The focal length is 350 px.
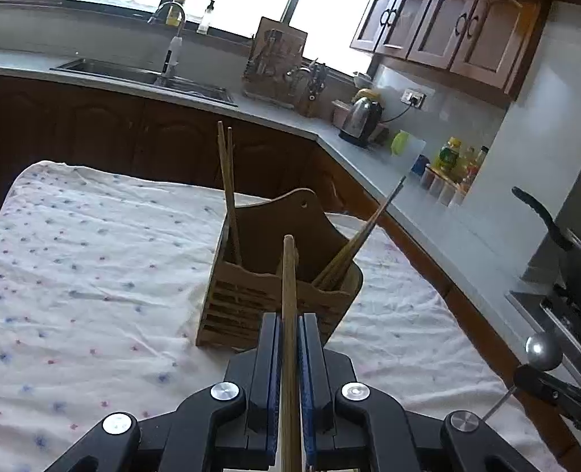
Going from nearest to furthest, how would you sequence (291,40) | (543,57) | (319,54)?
(543,57) < (291,40) < (319,54)

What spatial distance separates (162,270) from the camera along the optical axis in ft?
1.454

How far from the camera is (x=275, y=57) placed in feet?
5.048

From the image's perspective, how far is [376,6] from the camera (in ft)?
5.284

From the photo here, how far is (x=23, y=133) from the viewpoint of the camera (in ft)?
3.382

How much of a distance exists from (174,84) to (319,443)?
5.400 feet

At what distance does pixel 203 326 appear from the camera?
0.353 meters

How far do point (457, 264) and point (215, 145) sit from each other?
3.282ft

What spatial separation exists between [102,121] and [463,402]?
137.0cm

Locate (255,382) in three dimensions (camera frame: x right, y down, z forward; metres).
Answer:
(-0.008, 0.034, 0.077)

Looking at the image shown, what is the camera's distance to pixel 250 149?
4.548ft

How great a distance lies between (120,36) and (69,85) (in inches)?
25.01

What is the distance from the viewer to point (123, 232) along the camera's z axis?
1.564ft

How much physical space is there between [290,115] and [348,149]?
38.9 cm

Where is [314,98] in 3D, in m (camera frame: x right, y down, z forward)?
(0.122, -0.710, 1.703)

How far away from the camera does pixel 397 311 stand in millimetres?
566

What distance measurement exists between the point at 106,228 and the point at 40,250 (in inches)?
4.47

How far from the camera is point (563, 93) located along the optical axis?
72.7cm

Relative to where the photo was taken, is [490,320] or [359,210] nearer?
[490,320]

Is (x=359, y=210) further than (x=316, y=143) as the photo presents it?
No

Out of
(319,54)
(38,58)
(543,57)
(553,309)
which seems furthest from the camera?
(319,54)

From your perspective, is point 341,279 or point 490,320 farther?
point 490,320

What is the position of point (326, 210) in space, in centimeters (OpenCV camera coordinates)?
(13.1, -9.4, 126.8)
